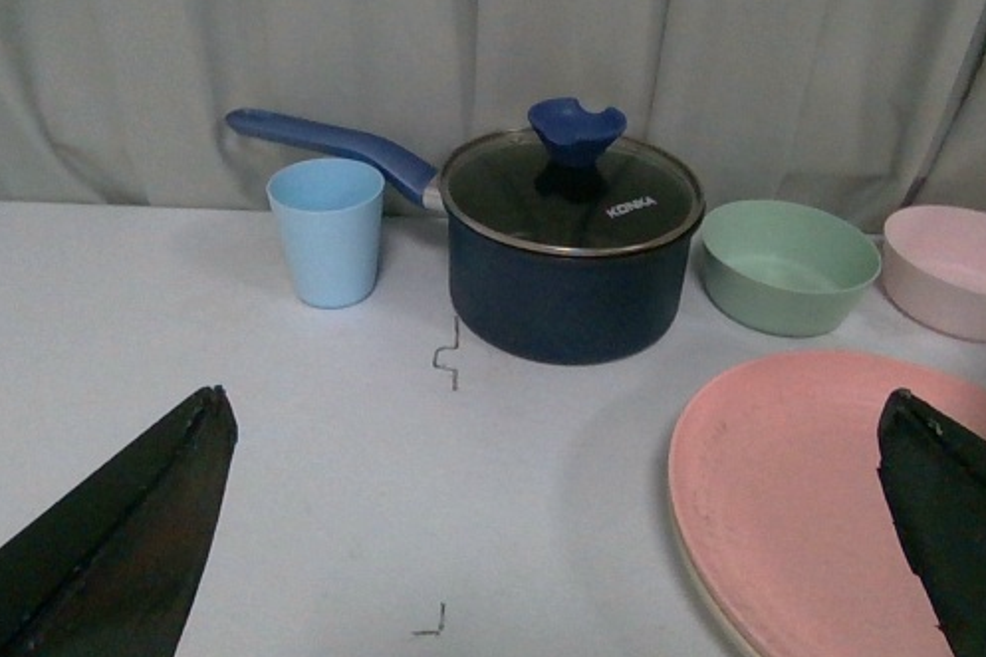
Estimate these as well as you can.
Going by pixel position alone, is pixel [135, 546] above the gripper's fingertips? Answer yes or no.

No.

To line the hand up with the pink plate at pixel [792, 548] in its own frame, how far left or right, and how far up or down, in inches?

Right 5.8 inches, then down 9.9 inches.

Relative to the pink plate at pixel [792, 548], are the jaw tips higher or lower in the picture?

Higher.

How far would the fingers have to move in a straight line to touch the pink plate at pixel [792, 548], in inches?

13.3 inches.

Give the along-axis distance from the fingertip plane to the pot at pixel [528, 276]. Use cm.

31.2 centimeters.

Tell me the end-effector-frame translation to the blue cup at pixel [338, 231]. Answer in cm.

Left 9.1 centimeters, then down 18.5 centimeters, then forward 36.0 centimeters.

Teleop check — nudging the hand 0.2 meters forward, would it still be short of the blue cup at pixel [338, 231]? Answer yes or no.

Yes.

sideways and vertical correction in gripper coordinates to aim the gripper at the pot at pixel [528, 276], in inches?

Right 1.1 inches, then down 7.4 inches.

